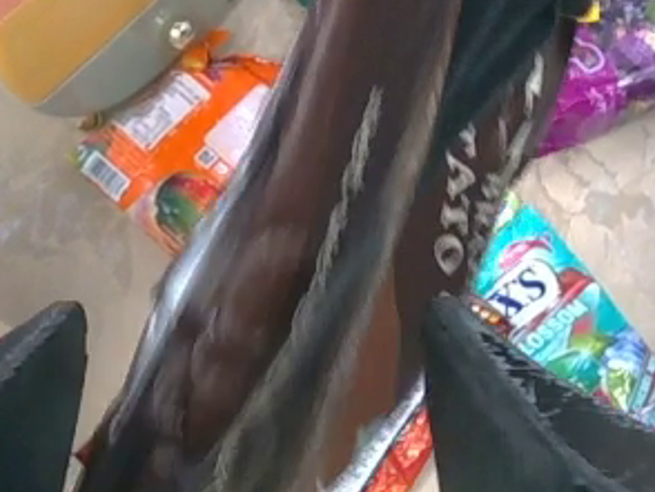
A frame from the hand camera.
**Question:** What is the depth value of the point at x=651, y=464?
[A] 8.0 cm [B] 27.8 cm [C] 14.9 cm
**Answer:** A

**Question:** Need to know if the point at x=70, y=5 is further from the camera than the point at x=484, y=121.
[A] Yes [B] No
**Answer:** A

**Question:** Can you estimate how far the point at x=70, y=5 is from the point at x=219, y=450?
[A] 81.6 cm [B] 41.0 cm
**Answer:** B

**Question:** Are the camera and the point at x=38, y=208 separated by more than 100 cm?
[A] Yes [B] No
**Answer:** B

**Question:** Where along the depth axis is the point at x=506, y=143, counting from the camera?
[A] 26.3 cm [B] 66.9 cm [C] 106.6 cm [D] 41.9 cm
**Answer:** A

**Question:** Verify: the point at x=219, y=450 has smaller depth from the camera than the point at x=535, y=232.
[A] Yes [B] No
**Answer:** A

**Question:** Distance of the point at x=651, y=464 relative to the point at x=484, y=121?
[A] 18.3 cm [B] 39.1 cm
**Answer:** A

